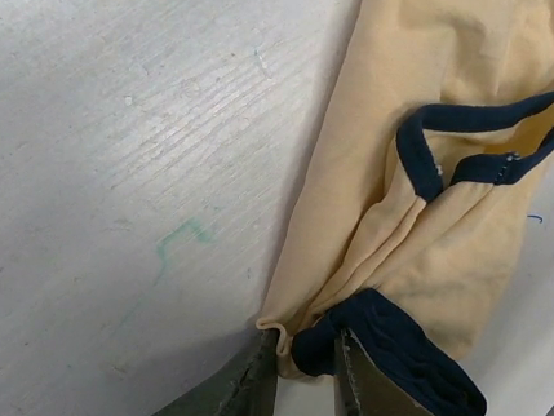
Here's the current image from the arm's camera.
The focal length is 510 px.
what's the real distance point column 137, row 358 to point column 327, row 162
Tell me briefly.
Looks like 7.1 centimetres.
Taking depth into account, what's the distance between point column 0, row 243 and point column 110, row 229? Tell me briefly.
My estimate is 2.2 centimetres.
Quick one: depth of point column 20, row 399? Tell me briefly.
I'd say 11.8 centimetres.
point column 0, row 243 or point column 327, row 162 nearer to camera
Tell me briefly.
Point column 0, row 243 is nearer the lens.
